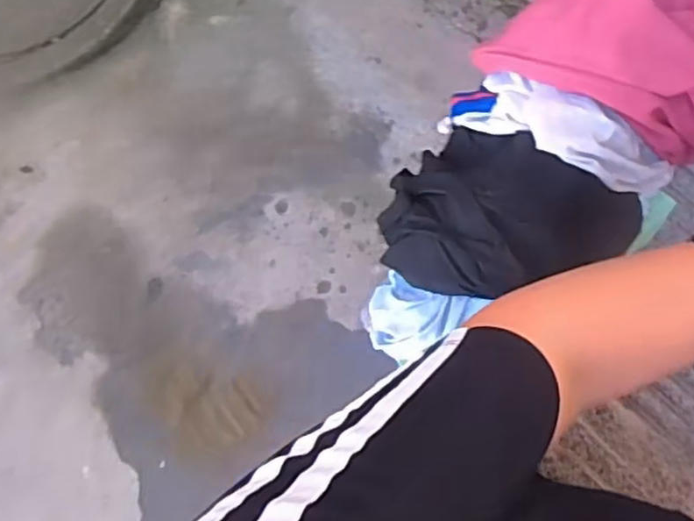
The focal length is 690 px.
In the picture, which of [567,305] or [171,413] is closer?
[567,305]

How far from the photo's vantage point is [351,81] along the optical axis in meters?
1.570

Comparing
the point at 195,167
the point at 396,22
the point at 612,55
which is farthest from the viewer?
the point at 195,167

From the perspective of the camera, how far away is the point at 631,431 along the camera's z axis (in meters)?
0.537

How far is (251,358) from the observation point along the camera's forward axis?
1.675m

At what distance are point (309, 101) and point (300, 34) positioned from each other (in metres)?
0.154

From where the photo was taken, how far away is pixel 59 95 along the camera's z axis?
1798 millimetres

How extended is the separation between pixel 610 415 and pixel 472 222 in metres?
0.201

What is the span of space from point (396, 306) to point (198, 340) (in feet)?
3.933

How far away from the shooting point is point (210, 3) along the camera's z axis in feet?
5.528

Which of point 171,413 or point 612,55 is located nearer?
point 612,55

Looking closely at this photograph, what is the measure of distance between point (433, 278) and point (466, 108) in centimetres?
13.9

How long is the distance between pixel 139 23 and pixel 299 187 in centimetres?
57.5

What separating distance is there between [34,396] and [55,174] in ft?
1.732

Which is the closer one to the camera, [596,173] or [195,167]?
[596,173]

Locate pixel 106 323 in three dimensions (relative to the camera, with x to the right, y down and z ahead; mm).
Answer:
(-550, 142, 1831)

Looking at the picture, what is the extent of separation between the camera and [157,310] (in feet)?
5.613

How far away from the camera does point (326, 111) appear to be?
158.9cm

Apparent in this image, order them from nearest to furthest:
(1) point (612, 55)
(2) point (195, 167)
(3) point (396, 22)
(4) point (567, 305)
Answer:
1. (4) point (567, 305)
2. (1) point (612, 55)
3. (3) point (396, 22)
4. (2) point (195, 167)

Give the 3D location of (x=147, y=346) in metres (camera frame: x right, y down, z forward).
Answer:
(-0.429, 0.187, 1.715)

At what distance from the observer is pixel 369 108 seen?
1.553 metres

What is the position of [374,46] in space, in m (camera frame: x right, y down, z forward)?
(0.066, -0.478, 1.541)

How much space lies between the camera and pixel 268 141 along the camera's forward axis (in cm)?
161.7
